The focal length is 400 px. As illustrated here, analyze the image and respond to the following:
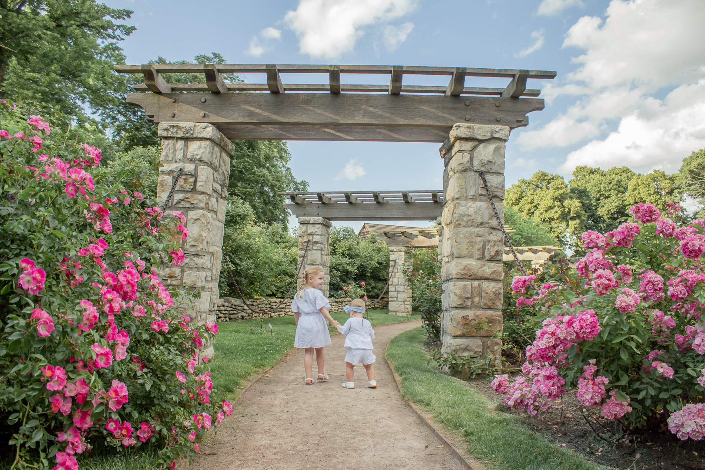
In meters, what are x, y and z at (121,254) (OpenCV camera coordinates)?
(-1.41, 0.12, 2.47)

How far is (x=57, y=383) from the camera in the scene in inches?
69.4

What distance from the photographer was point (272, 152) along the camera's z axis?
21375 millimetres

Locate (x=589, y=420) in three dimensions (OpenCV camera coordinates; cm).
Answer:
(206, 161, 351)

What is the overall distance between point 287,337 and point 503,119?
19.7 ft

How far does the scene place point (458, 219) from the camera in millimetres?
5410

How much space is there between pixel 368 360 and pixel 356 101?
3.48 m

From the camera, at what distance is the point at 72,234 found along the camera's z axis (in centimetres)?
209

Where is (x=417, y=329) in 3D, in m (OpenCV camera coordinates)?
(1.91, 2.77, 11.89)

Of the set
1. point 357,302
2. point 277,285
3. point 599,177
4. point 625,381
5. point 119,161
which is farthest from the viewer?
point 599,177

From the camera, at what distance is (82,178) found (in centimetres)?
221

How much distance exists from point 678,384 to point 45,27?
703 inches

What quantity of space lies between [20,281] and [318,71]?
14.5 ft

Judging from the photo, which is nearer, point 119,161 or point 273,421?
point 273,421

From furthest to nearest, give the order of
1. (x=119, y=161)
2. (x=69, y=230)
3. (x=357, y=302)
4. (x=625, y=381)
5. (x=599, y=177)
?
1. (x=599, y=177)
2. (x=119, y=161)
3. (x=357, y=302)
4. (x=625, y=381)
5. (x=69, y=230)

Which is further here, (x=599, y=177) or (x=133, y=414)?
(x=599, y=177)

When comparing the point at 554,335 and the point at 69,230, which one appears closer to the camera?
the point at 69,230

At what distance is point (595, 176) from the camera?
97.8ft

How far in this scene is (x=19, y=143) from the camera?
7.70 ft

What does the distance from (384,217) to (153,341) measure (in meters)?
10.1

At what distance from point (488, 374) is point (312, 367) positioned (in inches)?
101

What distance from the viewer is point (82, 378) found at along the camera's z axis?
6.02 ft

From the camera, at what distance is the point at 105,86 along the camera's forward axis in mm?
14852
